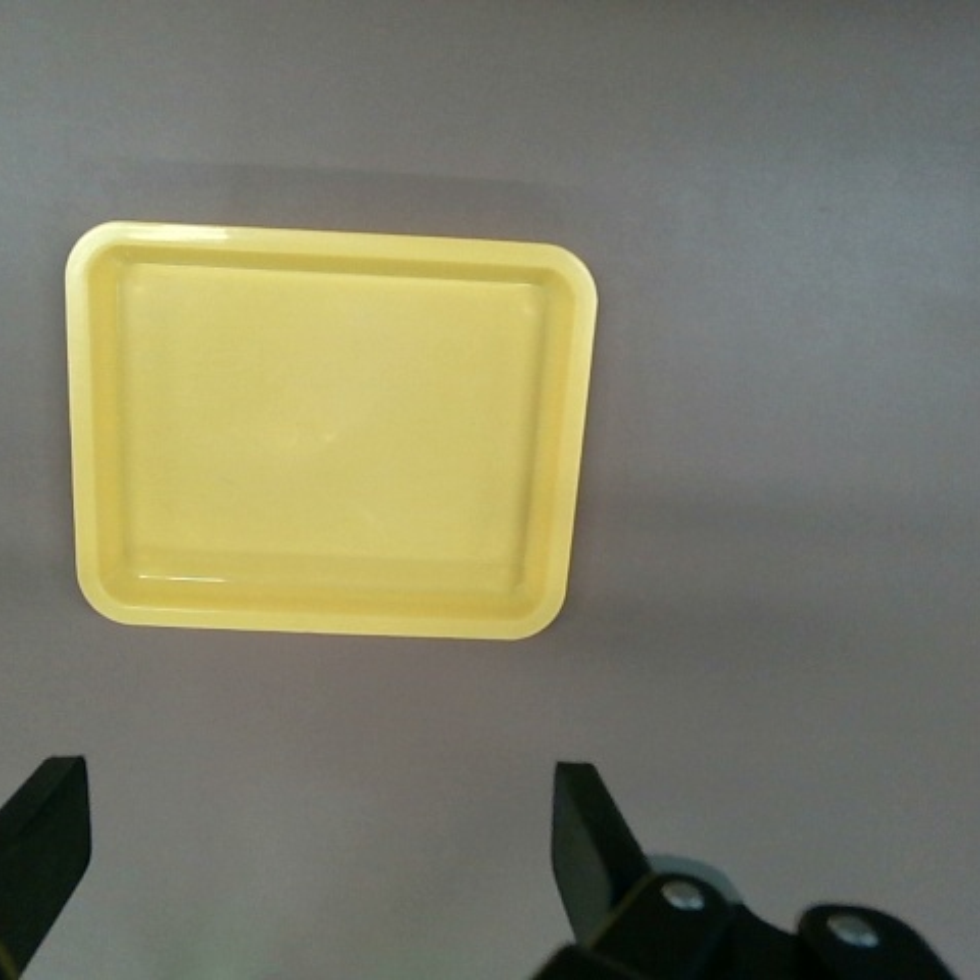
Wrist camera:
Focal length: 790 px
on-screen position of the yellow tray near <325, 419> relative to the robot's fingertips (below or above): Above.
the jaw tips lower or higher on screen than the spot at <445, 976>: Higher.
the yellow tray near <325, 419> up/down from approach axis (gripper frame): Up by 6.6cm.
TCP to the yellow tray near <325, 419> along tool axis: 38.6cm.
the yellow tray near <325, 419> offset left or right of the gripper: Left by 2.5cm.
